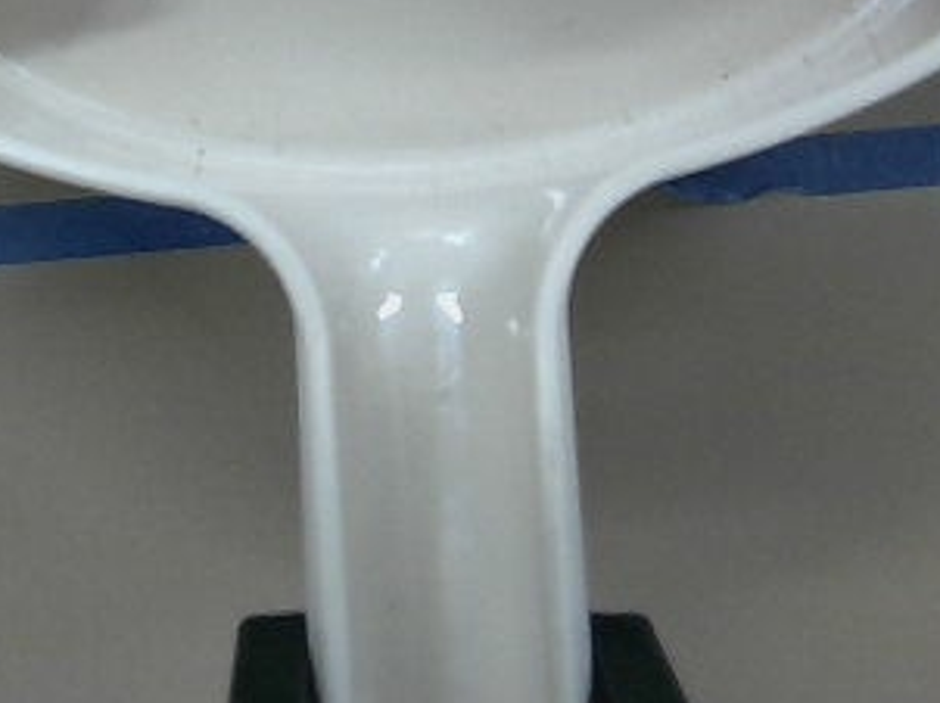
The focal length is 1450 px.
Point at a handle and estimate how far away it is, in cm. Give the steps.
Position in the image: (431, 309)
Edges: (310, 568), (581, 562)
Apparent size = sqrt((581 - 310)^2 + (568 - 562)^2) = 271 px
True size ≈ 2.9 cm
Distance = focal length * true size / apparent size = 1450 * 2.9 / 271 = 15.5 cm
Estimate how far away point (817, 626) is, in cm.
22.7
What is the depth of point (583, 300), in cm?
23.4
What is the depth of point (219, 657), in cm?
23.1
